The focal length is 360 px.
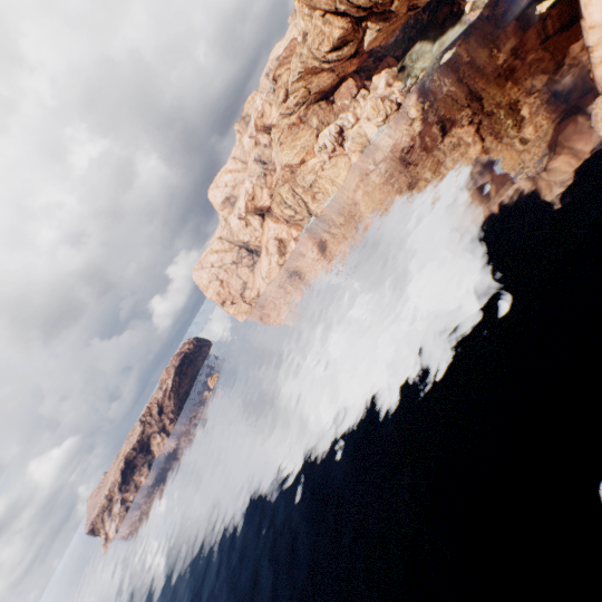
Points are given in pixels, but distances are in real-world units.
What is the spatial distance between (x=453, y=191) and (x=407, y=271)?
14005 mm

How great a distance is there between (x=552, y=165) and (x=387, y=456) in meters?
35.8

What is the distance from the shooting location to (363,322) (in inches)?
2246

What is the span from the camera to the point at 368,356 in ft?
167

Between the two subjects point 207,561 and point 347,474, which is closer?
point 347,474

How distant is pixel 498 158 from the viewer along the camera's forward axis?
47.0 meters

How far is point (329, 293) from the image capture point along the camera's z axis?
7717 centimetres

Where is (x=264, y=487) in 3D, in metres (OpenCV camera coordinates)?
(-5.77, 30.20, 58.58)

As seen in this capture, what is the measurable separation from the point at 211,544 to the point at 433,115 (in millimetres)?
96304

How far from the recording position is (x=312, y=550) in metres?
40.9

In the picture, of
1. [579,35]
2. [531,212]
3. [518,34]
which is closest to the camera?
[531,212]

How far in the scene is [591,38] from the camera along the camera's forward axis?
19415 millimetres

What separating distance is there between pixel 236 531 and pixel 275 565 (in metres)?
16.4

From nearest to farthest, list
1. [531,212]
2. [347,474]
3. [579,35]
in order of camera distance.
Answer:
[531,212] < [347,474] < [579,35]

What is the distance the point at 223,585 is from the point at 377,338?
4363cm

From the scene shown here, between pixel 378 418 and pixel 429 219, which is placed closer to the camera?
pixel 378 418

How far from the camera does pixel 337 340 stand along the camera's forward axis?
62.4 m

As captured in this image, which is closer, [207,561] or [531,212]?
[531,212]

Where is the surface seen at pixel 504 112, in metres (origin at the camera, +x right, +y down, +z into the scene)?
(30.10, -27.91, 51.67)

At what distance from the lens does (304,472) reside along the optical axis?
50458 millimetres

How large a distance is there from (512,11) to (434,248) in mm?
56096

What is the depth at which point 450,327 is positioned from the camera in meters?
39.1

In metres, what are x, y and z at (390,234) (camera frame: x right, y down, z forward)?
(16.52, -12.18, 64.81)
